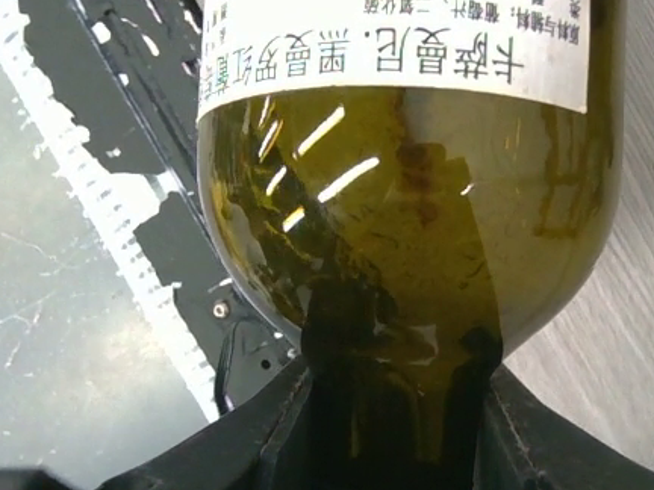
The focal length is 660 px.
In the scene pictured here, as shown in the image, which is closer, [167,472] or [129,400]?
[167,472]

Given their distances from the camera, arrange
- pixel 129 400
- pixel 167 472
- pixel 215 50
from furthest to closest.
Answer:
pixel 129 400, pixel 215 50, pixel 167 472

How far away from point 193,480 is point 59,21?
1.299 ft

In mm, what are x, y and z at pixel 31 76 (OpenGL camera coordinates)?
(-177, 101, -426)

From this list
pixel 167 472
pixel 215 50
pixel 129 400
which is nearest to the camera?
pixel 167 472

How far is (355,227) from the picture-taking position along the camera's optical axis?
95mm

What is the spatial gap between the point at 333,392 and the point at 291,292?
0.02m

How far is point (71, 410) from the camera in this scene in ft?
1.51

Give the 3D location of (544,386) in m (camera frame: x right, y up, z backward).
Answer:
(0.115, -0.075, -0.332)

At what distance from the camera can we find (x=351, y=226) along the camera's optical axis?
0.313 feet

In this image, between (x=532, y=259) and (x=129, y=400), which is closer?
(x=532, y=259)

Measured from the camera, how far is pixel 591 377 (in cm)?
32.2

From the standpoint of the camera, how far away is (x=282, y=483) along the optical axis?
0.09 meters

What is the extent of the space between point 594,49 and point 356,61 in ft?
0.12

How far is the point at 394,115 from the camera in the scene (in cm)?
8.9

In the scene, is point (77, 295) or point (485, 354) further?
point (77, 295)

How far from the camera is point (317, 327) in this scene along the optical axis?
0.11m

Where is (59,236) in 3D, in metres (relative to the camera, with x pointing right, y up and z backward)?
(-0.167, 0.004, -0.438)

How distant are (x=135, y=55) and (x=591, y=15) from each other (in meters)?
0.34

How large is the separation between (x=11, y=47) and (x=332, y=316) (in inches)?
15.64

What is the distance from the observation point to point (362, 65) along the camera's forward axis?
0.09 m

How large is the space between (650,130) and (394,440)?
24.9 centimetres

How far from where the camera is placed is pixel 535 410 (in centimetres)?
9.8
